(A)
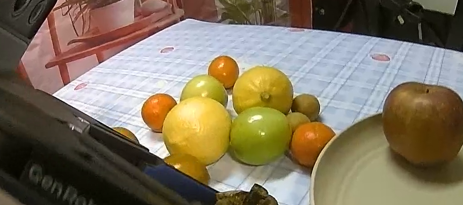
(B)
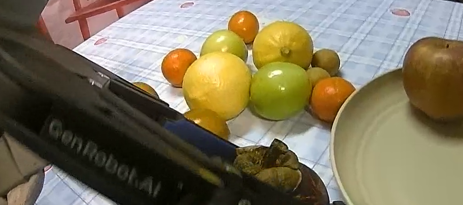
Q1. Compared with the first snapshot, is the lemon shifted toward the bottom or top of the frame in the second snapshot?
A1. top

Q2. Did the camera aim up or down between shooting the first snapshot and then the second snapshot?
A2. down

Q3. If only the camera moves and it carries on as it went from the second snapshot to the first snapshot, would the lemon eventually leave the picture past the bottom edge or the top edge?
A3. the bottom edge

